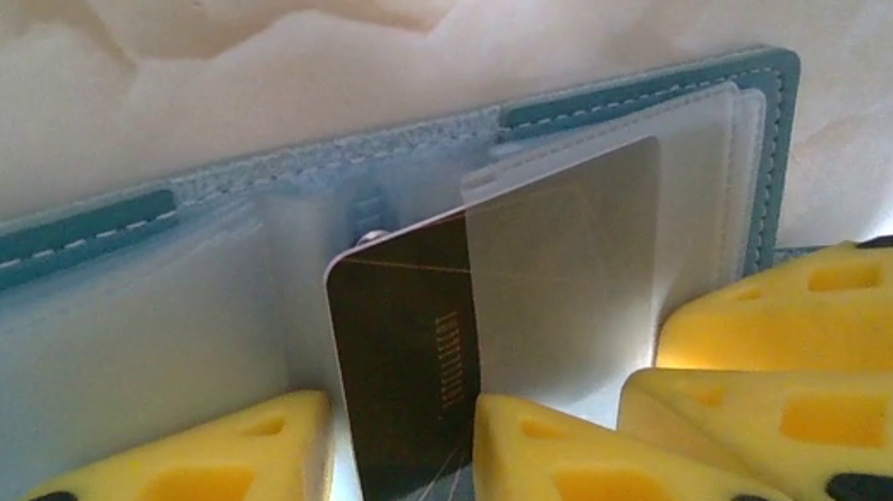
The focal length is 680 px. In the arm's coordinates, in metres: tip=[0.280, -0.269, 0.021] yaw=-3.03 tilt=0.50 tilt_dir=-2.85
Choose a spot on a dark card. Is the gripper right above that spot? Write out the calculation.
Dark card: pixel (392, 362)
Going straight down, the gripper lands at: (404, 425)
Gap right in the image ≈ -0.002 m
Gap up in the image ≈ 0.011 m
Image right, in the arm's axes = (cos(yaw), sin(yaw)) = (cos(-3.03), sin(-3.03)) = (-0.994, -0.111)
Image up, in the arm's axes = (-sin(yaw), cos(yaw)) = (0.111, -0.994)
Move = gap right × image right + gap up × image up = -0.002 × (-0.994, -0.111) + 0.011 × (0.111, -0.994) = (0.003, -0.011) m
New position = tip + move = (0.280, -0.269) + (0.003, -0.011) = (0.283, -0.280) m
Distance to move = √(0.003² + (-0.011)²) = 0.011 m
Lined up (within 0.02 m)? 0.011 < 0.02, so yes
